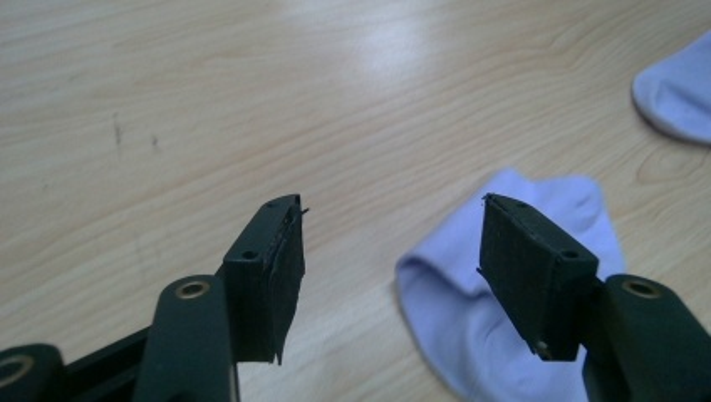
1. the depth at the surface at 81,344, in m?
0.164 m
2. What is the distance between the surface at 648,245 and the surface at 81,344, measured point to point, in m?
0.280 m
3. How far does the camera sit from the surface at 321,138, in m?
0.229 m
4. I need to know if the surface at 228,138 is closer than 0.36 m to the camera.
yes
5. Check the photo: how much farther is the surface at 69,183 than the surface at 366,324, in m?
0.045 m
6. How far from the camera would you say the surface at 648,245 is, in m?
0.187 m
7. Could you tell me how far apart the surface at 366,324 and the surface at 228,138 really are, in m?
0.143 m
